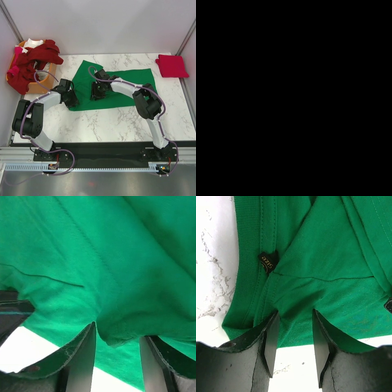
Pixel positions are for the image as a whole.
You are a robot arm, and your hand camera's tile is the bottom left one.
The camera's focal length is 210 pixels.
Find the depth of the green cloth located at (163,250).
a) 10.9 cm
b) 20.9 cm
a
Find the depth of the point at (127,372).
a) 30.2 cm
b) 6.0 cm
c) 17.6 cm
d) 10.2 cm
c
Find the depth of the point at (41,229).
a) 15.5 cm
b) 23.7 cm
a
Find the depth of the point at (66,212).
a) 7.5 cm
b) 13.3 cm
b
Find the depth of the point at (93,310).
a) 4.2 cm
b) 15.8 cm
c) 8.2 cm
b
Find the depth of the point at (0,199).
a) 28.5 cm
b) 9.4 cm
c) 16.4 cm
c
